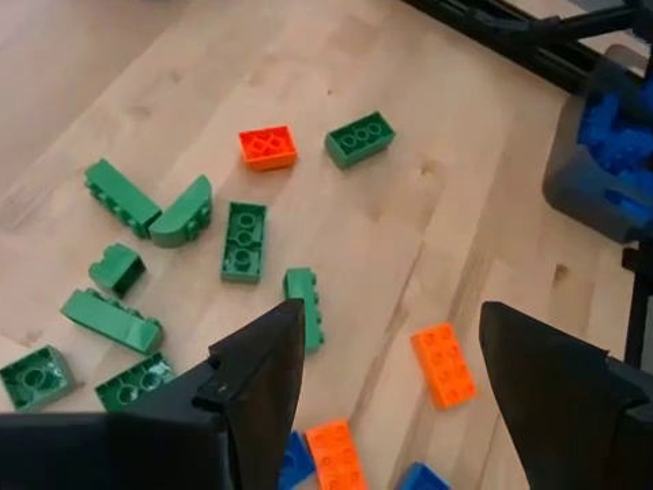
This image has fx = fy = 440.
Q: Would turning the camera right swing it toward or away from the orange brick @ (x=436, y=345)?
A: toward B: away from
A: A
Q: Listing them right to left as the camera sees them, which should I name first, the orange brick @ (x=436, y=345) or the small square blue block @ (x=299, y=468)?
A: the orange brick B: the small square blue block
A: A
